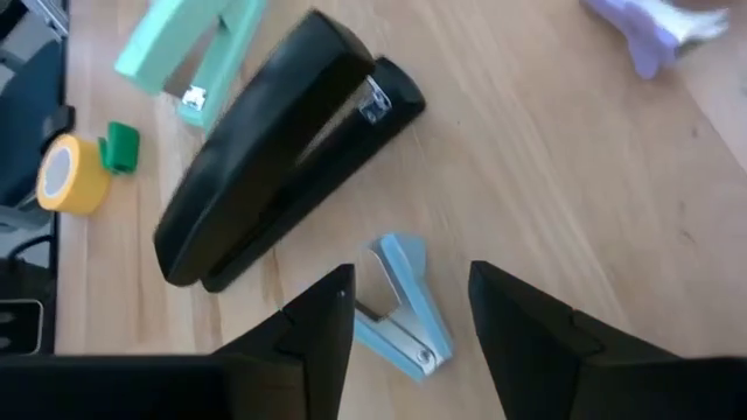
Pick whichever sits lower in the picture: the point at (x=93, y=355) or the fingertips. The point at (x=93, y=355) is lower in the picture.
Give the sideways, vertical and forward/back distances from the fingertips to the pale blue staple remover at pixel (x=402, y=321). Estimate: 0.0 cm left, 3.4 cm down and 2.5 cm forward.
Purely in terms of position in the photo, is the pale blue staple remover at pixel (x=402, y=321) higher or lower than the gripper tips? In the photo, the pale blue staple remover at pixel (x=402, y=321) appears lower than the gripper tips.
